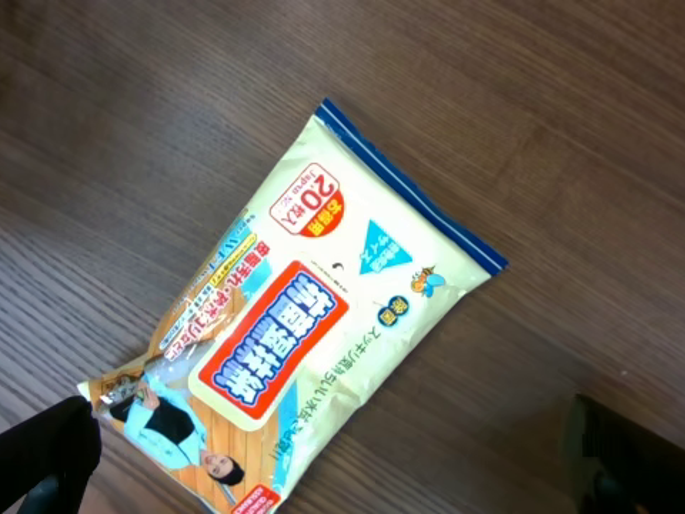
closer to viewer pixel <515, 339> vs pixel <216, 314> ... Pixel <216, 314>.
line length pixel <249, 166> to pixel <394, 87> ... 9.7 cm.
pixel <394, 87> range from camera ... 27.1 cm.
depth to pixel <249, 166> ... 27.6 cm.
